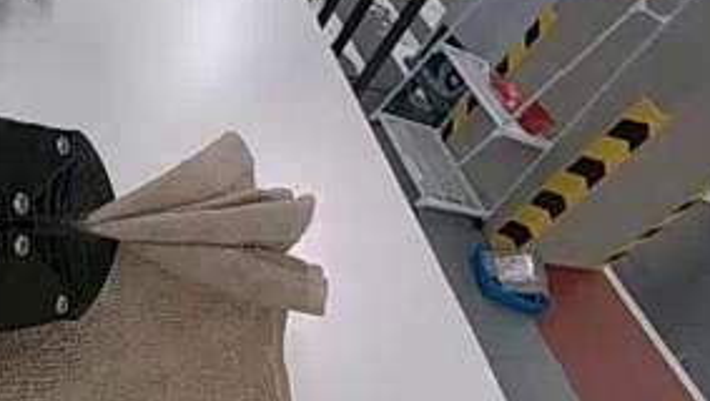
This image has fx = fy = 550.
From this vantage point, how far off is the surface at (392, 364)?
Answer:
0.4 m.
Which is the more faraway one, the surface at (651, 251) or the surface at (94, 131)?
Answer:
The surface at (651, 251).
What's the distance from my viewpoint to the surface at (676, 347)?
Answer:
2.8 m.
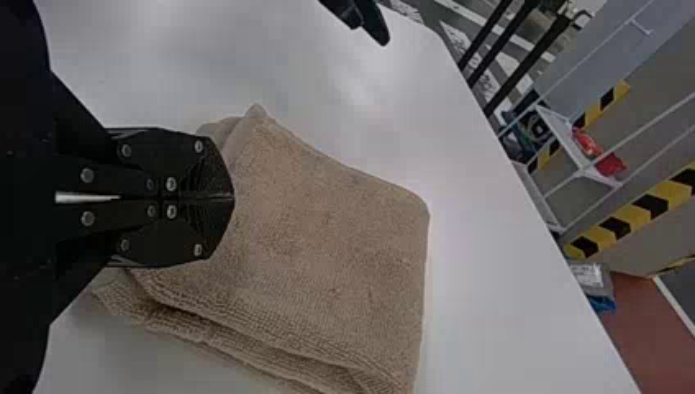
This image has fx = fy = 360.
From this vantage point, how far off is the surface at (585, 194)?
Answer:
2.0 m.
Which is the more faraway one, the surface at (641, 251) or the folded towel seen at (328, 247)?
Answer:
The surface at (641, 251).
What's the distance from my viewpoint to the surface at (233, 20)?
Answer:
0.5 m.
